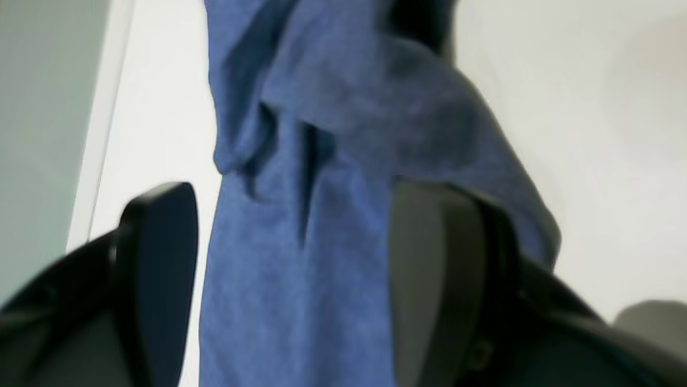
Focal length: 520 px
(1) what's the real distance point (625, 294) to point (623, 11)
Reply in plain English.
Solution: The distance from point (625, 294) to point (623, 11) is 8.9 cm.
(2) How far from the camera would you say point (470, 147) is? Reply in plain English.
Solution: The scene depth at point (470, 147) is 20.0 cm.
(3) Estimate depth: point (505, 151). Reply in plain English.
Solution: From where the picture was taken, point (505, 151) is about 19.5 cm away.
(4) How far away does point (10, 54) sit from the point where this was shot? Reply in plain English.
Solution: The estimated depth of point (10, 54) from the camera is 46.9 cm.
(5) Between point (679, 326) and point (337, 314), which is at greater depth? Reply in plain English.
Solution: Comparing point (679, 326) with point (337, 314), the object at greater depth is point (337, 314).
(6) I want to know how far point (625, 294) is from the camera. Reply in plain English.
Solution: Looking through the camera, point (625, 294) is about 15.5 cm away.
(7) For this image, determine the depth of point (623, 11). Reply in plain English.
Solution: The distance between the camera and point (623, 11) comes out to 17.5 cm.
